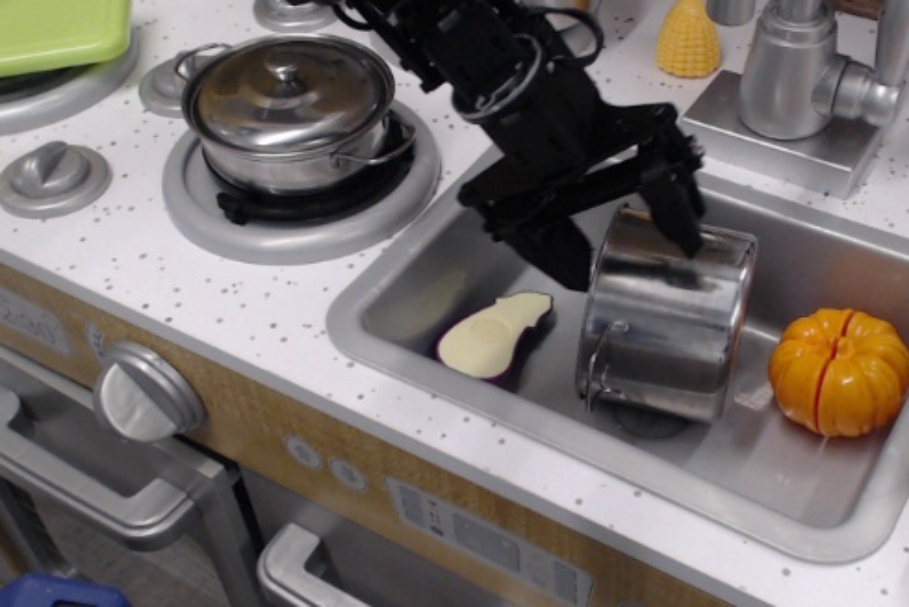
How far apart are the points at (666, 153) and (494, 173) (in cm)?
7.4
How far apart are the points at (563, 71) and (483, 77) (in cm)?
4.2
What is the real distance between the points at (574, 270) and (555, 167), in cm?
6.3
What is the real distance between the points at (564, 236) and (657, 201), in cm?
6.1
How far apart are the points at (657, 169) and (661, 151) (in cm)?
0.8
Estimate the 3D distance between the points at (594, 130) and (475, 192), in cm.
5.7
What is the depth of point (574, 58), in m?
0.446
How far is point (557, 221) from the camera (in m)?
0.485
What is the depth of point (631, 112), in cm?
43.6
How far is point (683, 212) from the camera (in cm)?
44.4
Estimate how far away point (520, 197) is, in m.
0.471
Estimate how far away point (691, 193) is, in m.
0.469
